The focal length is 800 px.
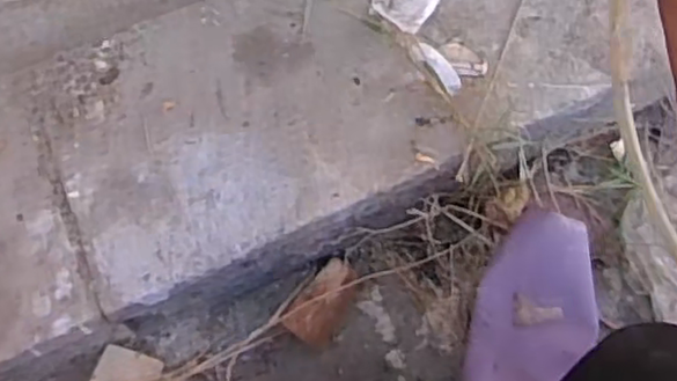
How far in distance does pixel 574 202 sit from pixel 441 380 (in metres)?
0.265

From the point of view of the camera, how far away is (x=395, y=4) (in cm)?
92.5

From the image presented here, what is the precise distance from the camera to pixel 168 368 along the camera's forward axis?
91.0cm

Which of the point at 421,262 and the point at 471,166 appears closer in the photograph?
the point at 471,166

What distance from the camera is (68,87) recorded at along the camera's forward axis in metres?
0.931

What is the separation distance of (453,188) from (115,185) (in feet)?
1.245

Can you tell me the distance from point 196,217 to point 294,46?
228 millimetres

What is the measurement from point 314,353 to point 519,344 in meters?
0.234

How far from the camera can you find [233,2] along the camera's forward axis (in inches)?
37.57

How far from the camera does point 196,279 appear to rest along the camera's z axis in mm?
840

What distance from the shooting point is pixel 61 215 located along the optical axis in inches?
34.24

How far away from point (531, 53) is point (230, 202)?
0.376 metres

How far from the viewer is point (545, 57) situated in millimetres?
894

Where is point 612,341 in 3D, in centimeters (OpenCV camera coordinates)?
(22.8, 12.5, 64.9)

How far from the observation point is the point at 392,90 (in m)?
0.889

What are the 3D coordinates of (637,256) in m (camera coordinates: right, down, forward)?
(0.353, 0.078, 0.919)

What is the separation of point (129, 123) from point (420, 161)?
32.5 centimetres

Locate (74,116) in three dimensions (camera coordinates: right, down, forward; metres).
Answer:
(-0.292, -0.083, 0.918)

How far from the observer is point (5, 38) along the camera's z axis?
0.893 metres
